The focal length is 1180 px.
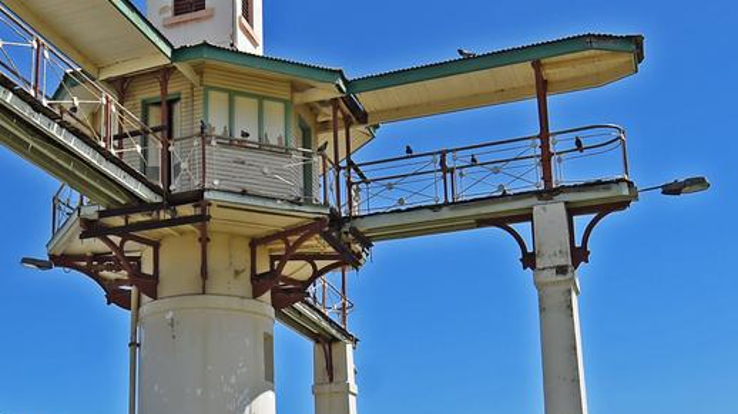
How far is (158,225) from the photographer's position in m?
22.2

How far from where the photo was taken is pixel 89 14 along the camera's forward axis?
2103 cm

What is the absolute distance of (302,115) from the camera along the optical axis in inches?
1017

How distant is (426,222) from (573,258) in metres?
3.14

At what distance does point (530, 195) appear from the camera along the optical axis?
77.7 ft

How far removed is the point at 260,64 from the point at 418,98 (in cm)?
461

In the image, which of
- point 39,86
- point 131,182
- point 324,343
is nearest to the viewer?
point 39,86

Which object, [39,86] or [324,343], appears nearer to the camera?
[39,86]

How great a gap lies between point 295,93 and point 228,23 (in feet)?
8.76

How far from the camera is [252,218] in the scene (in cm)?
2325

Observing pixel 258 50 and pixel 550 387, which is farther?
pixel 258 50

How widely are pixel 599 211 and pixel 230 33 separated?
900cm

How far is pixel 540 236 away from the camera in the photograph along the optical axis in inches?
917

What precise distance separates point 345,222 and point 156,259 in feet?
13.2

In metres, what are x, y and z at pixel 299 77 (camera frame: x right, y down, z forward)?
(-1.45, -2.68, 24.41)

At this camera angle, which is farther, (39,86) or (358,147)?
(358,147)

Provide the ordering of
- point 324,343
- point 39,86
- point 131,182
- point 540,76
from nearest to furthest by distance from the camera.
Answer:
1. point 39,86
2. point 131,182
3. point 540,76
4. point 324,343

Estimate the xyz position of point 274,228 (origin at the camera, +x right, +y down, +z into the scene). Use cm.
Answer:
(-195, 43, 2397)

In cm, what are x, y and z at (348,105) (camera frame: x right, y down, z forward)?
(-48, -222, 2594)

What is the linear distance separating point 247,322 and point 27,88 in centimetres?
845

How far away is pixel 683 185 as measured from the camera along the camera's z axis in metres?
23.2

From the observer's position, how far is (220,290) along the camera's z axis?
2353 cm

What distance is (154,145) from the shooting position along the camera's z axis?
2392cm
